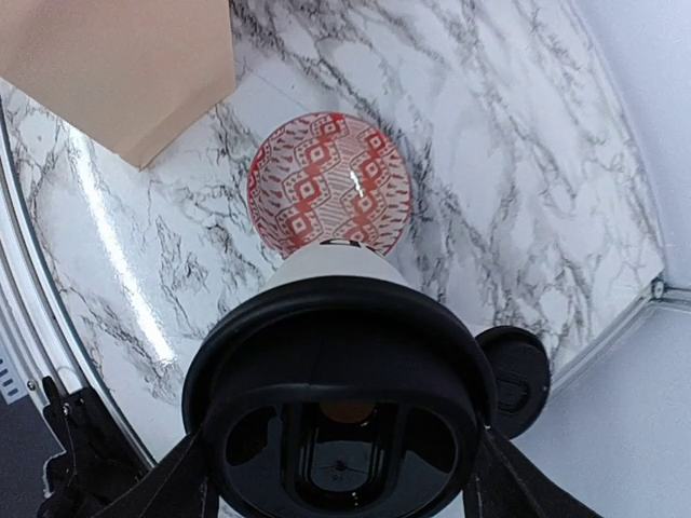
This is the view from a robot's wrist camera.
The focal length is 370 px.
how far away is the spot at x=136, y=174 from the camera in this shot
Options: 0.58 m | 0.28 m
0.28 m
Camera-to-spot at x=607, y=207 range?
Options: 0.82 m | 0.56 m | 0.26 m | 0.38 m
0.38 m
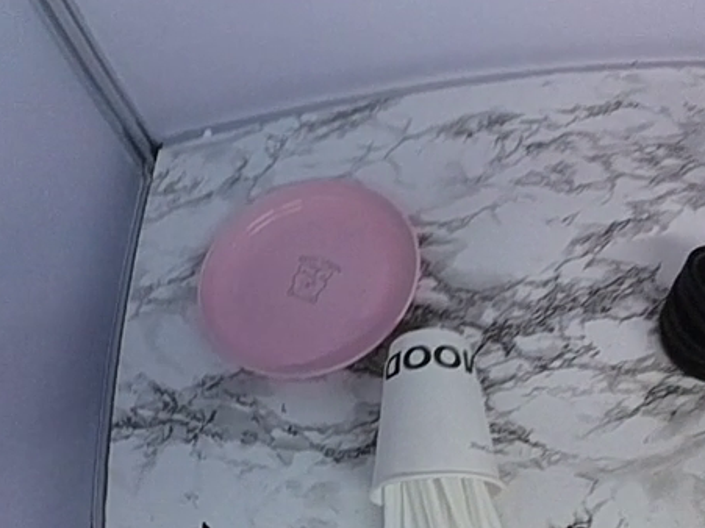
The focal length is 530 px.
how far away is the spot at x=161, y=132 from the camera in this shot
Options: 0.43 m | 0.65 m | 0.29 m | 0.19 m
0.65 m
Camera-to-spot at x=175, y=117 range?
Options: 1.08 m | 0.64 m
0.64 m
